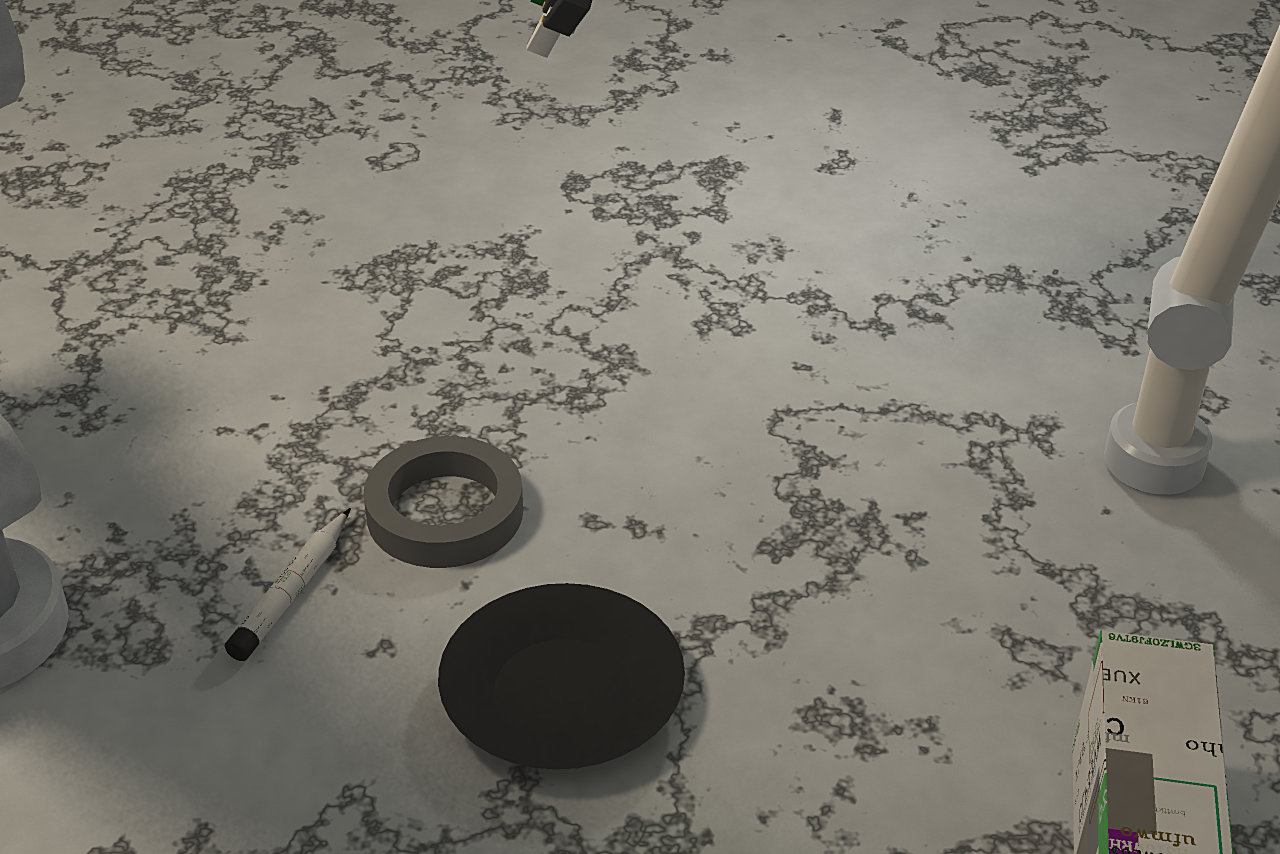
Q1. From the camera, how far is the marker at (284, 590)?
A1. It's roughly 1199 mm from the lens.

Q2. From the camera, how far is the plate at (561, 676)?
A2. It's roughly 1159 mm from the lens.

Q3. From the camera, how far is the surface at (482, 715)?
A3. It's roughly 1126 mm from the lens.

Q4. From the camera, how far is the surface at (1224, 658)?
A4. It's roughly 1177 mm from the lens.

Q5. From the camera, how far is the surface at (1190, 324)?
A5. It's roughly 1201 mm from the lens.

Q6. From the camera, how far is the surface at (1233, 792)?
A6. It's roughly 1095 mm from the lens.

Q7. How far is it from the marker at (284, 590) over to the surface at (1190, 324)?
A7. ~623 mm

Q8. Compute the depth of the surface at (148, 679) in camera coordinates.
A8. Looks like 1161 mm.

